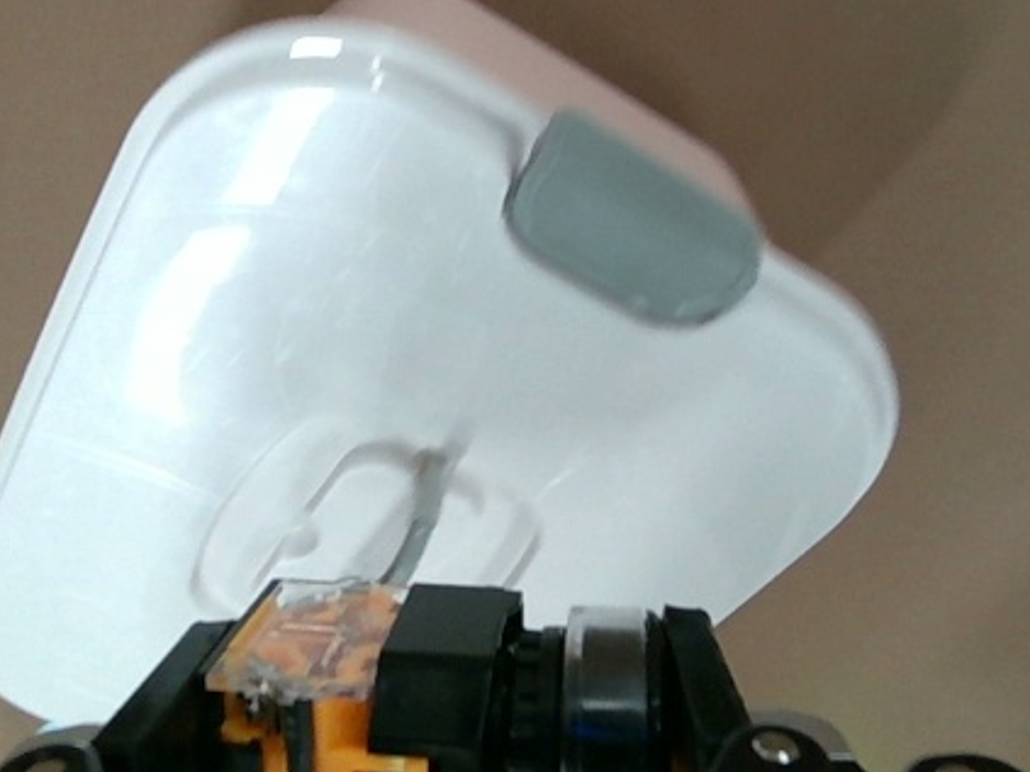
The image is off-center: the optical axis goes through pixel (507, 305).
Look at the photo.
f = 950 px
Give the grey latch's coordinates in the camera frame, in centimetres, with axes x right, y down, z forward.
(3.1, -2.1, 23.5)
